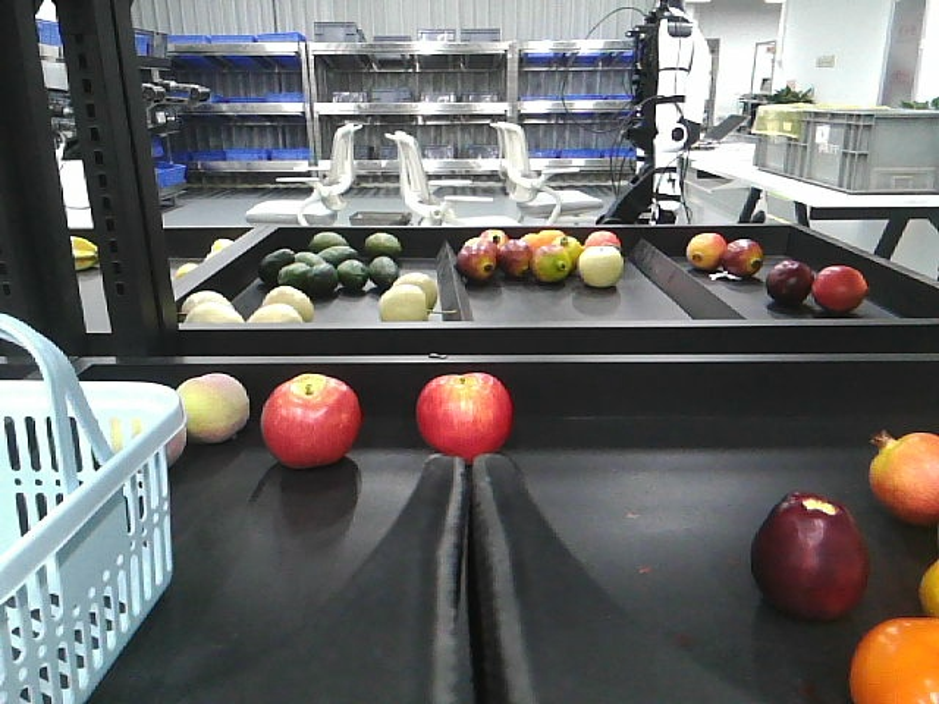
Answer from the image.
Increasing the gripper's distance from the basket handle requires a lateral move to the right.
The way the basket handle must go, vertically in the frame, to land at the slotted basket at 85,549 is down.
In the image, the sideways direction away from the slotted basket at 85,549 for the gripper is right.
